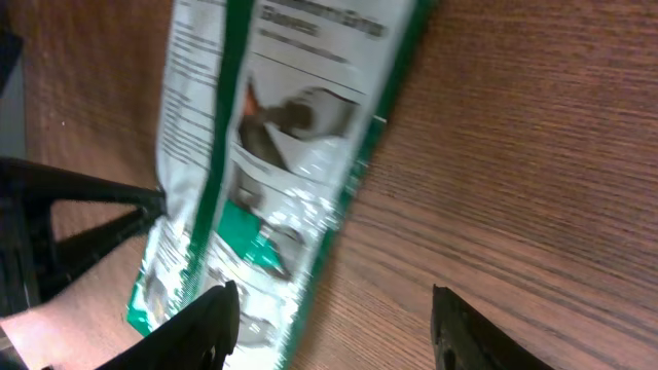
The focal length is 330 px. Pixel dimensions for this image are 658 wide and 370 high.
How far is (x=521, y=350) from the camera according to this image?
0.061 metres

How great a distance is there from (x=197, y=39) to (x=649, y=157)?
7.81 inches

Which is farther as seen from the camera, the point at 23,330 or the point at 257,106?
the point at 23,330

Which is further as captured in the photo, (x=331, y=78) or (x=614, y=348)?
(x=331, y=78)

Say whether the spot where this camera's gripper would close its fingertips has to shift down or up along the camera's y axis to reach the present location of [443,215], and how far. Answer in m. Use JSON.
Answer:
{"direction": "up", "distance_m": 0.023}

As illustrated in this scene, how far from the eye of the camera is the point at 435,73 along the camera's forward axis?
11.8cm

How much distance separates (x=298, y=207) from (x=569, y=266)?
10.6 cm

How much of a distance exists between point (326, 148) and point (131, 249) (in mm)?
196

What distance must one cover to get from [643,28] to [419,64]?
0.060 meters

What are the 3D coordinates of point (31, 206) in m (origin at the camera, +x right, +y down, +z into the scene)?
(-0.135, 0.010, 0.151)

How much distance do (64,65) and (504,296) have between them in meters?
0.356

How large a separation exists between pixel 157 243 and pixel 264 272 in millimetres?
100

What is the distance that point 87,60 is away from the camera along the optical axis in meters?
0.256

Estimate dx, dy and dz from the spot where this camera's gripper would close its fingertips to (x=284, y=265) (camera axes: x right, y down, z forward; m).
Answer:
(-0.021, 0.006, 0.073)

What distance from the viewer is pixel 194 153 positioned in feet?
0.646

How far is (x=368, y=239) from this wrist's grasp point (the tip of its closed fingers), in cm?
5.0

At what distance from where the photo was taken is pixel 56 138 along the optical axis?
305 mm

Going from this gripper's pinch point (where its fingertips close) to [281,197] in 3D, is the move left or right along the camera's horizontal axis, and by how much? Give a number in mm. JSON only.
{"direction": "left", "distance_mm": 22}

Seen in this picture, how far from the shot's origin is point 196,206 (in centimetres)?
20.1

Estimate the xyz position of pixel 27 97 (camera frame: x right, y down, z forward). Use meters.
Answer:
(-0.299, -0.087, 0.330)

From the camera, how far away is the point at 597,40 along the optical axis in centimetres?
9.3

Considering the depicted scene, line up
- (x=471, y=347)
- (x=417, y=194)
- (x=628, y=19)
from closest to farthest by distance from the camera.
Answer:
(x=471, y=347) → (x=628, y=19) → (x=417, y=194)

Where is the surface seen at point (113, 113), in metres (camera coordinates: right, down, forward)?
(-0.156, -0.052, 0.243)

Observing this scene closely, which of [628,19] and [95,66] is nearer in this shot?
[628,19]

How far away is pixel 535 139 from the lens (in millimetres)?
104

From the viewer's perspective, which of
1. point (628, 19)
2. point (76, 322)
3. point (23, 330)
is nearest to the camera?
point (628, 19)

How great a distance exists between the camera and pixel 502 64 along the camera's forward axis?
10.7cm
